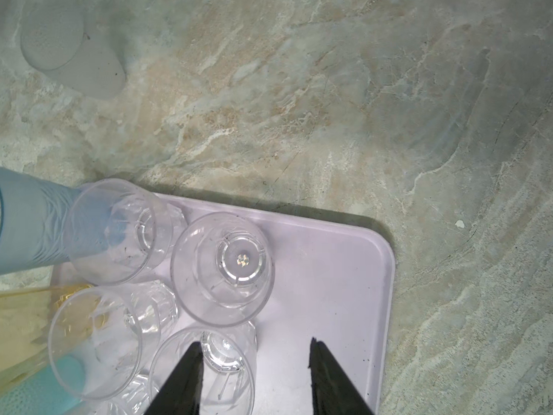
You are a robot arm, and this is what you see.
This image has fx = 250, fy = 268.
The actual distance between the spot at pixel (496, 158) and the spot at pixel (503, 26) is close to 5.4 inches.
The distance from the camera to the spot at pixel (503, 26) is 11.7 inches.
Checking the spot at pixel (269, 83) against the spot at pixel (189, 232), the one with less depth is the spot at pixel (189, 232).
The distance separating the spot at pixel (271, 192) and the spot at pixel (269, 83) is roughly 4.8 inches.
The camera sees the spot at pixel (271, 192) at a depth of 11.5 inches.
